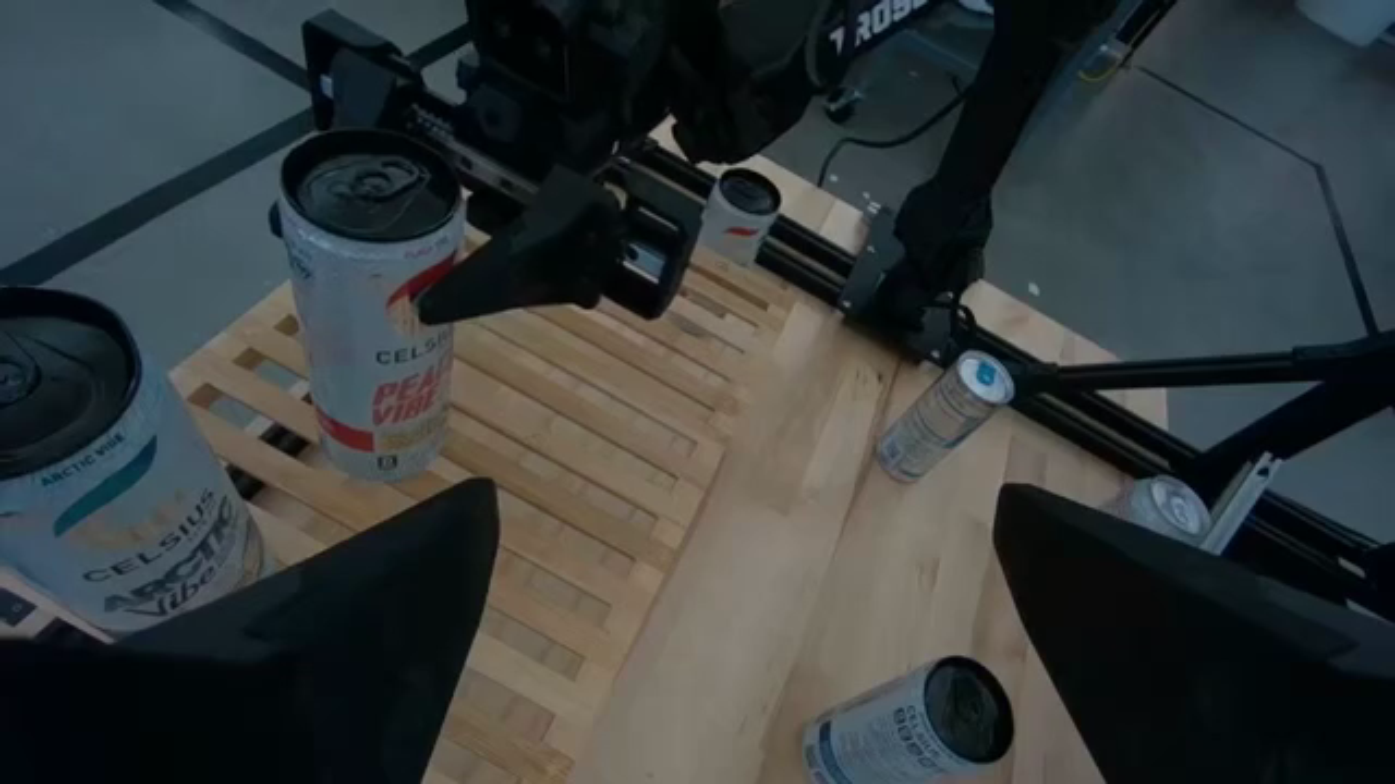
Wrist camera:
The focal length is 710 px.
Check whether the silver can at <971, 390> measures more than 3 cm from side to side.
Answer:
yes
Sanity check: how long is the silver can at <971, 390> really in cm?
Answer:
around 14.0 cm
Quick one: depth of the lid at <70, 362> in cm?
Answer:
around 16.8 cm
